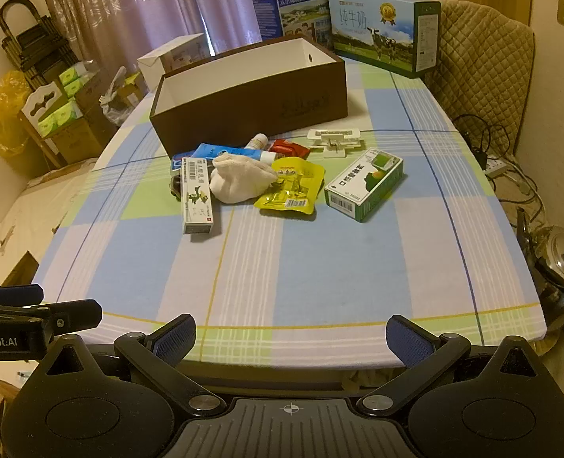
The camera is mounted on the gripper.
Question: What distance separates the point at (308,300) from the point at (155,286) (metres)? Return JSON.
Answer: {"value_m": 0.199}

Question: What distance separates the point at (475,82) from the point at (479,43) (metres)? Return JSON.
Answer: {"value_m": 0.141}

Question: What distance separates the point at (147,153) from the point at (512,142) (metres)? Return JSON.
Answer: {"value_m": 1.183}

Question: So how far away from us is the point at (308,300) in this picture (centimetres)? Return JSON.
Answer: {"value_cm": 31.0}

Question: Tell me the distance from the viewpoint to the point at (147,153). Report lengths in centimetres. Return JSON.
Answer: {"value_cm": 55.7}

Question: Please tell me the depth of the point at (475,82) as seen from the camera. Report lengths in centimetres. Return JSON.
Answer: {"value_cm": 72.4}

